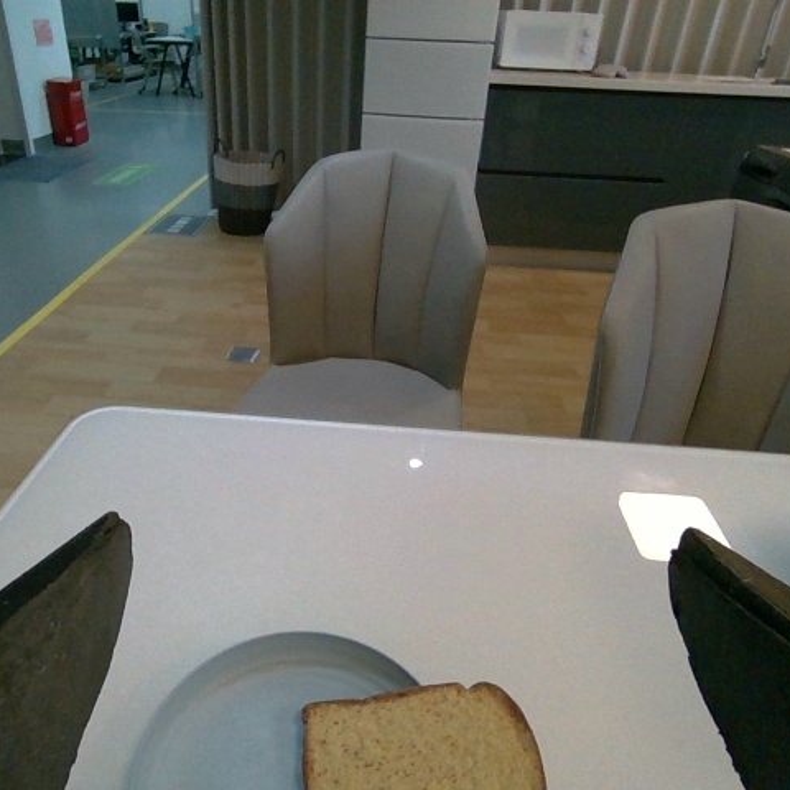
gap fingertips the plate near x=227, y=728: 0.402 m
alignment offset from the tool axis to the bread near x=446, y=736: 0.058 m to the right / 0.308 m down
the bread near x=446, y=736 axial distance ahead of gripper: 0.168 m
